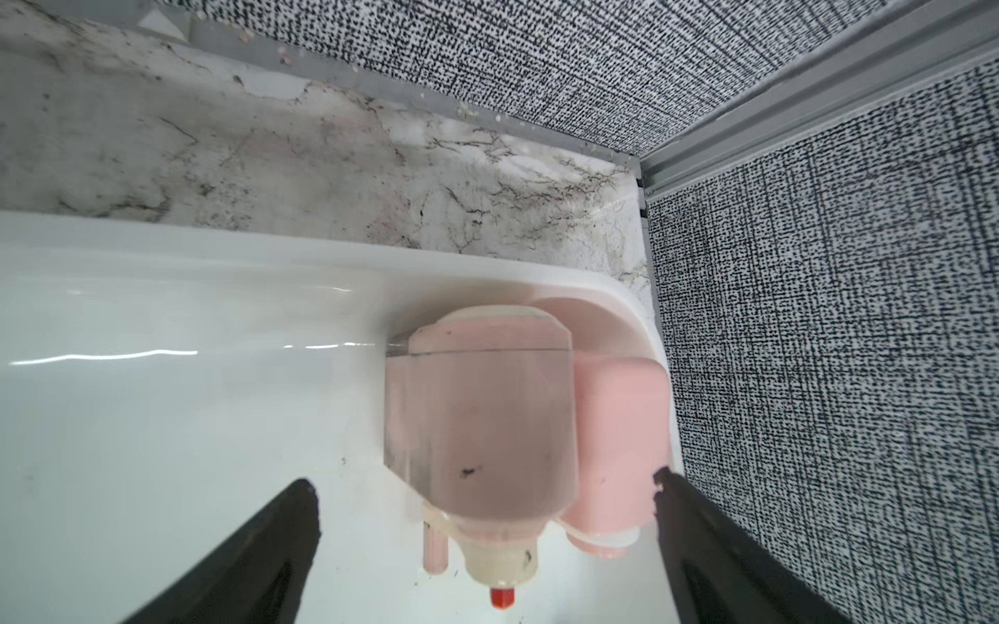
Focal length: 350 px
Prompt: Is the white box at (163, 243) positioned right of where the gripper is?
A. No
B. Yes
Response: A.

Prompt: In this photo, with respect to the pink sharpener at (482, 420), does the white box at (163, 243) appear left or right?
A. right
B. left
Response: B.

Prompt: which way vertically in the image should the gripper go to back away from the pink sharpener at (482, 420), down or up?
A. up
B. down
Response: B.

